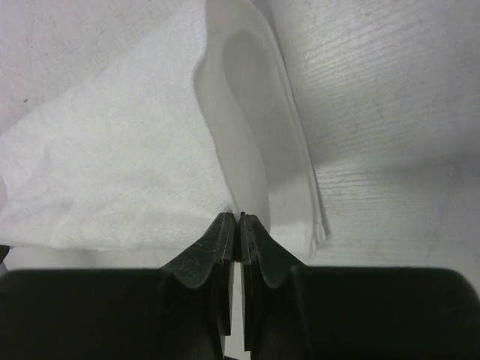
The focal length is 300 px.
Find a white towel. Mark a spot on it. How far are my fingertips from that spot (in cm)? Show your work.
Where the fingertips would meet: at (232, 216), depth ≈ 14.9 cm
White towel: at (117, 165), depth ≈ 28.1 cm
Forward = object depth - fingertip depth = 28.1 - 14.9 = 13.2 cm
Right of the fingertips ≈ -11.2 cm
Down from the fingertips ≈ -3.2 cm
Total distance = √(forward² + right² + down²) = √(13.2² + (-11.2)² + (-3.2)²) = 17.6 cm
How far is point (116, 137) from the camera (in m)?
0.28
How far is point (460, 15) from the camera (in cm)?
14.0
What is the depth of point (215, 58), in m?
0.21
